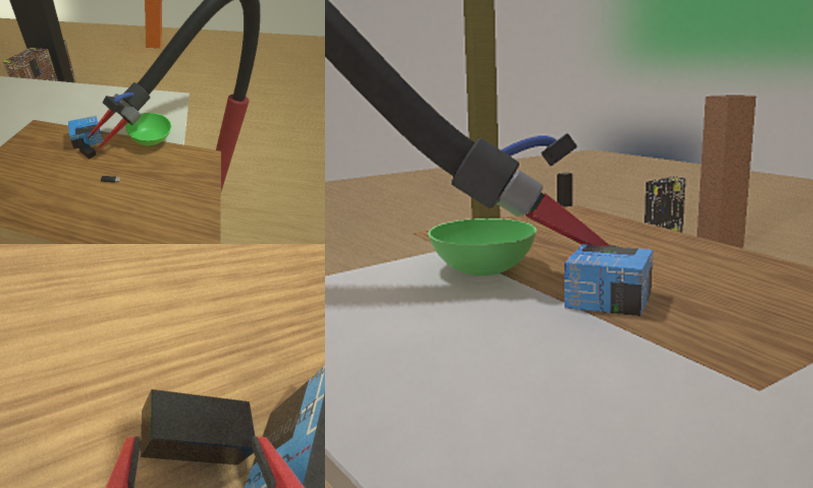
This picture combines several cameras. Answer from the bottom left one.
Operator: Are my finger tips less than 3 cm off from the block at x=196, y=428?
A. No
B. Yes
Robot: B. Yes
